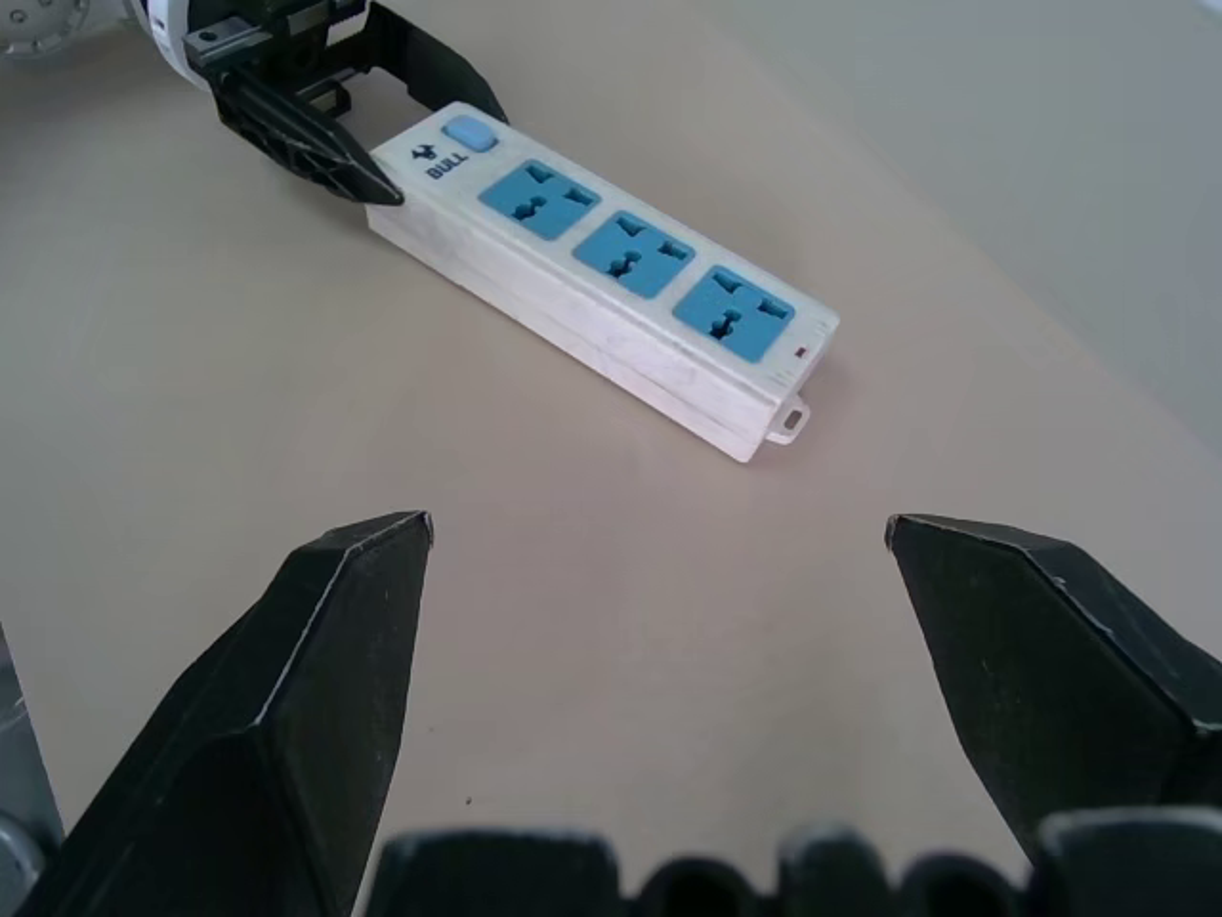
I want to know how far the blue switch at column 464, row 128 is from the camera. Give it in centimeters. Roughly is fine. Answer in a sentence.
The distance from the camera to the blue switch at column 464, row 128 is 27 centimeters.

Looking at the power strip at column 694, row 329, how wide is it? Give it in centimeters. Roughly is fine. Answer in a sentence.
Edge to edge, the power strip at column 694, row 329 spans 6 centimeters.

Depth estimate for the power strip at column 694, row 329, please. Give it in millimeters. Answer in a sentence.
From the viewpoint of this photo, the power strip at column 694, row 329 is 242 millimeters away.

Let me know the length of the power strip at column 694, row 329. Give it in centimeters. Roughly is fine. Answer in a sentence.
Judging from the image, the power strip at column 694, row 329 is about 17 centimeters long.

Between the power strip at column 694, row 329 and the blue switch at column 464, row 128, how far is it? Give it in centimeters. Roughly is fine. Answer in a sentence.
The actual distance between the blue switch at column 464, row 128 and the power strip at column 694, row 329 is close to 12 centimeters.

